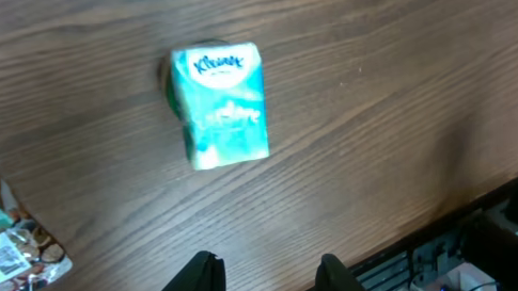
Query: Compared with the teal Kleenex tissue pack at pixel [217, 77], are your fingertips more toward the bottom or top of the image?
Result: bottom
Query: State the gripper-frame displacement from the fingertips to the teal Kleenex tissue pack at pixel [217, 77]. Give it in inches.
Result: left 1.1, up 0.8 and forward 5.1
